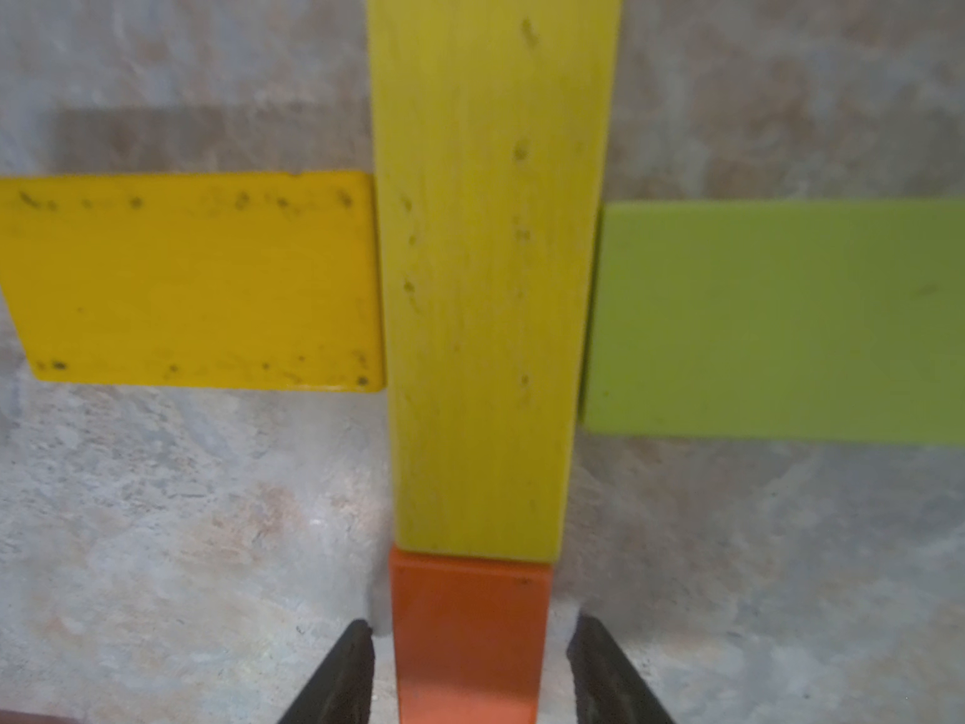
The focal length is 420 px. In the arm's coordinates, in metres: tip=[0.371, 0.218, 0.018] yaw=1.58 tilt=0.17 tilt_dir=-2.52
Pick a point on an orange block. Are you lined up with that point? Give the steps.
Orange block: at (469, 585)
Spot straight below the gripper: (475, 637)
Gap right in the image ≈ 0.000 m
Gap up in the image ≈ 0.027 m
Image right, in the arm's axes = (cos(yaw), sin(yaw)) = (cos(1.58), sin(1.58)) = (-0.009, 1.000)
Image up, in the arm's axes = (-sin(yaw), cos(yaw)) = (-1.000, -0.009)
Move = gap right × image right + gap up × image up = 0.000 × (-0.009, 1.000) + 0.027 × (-1.000, -0.009) = (-0.027, 0.000) m
Goal = tip + move = (0.371, 0.218) + (-0.027, 0.000) = (0.344, 0.218) m
Length of the move = √((-0.027)² + 0.000²) = 0.027 m
Lined up (within 0.02 m)? 0.027 ≥ 0.02, so no
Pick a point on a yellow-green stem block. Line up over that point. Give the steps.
Yellow-green stem block: at (488, 292)
Spot straight below the gripper: (475, 637)
Gap right in the image ≈ 0.003 m
Gap up in the image ≈ 0.073 m
Image right, in the arm's axes = (cos(yaw), sin(yaw)) = (cos(1.58), sin(1.58)) = (-0.009, 1.000)
Image up, in the arm's axes = (-sin(yaw), cos(yaw)) = (-1.000, -0.009)
Move = gap right × image right + gap up × image up = 0.003 × (-0.009, 1.000) + 0.073 × (-1.000, -0.009) = (-0.073, 0.002) m
Goal = tip + move = (0.371, 0.218) + (-0.073, 0.002) = (0.298, 0.220) m
Length of the move = √((-0.073)² + 0.002²) = 0.073 m
Lined up before the move (within 0.02 m)? 0.073 ≥ 0.02, so no
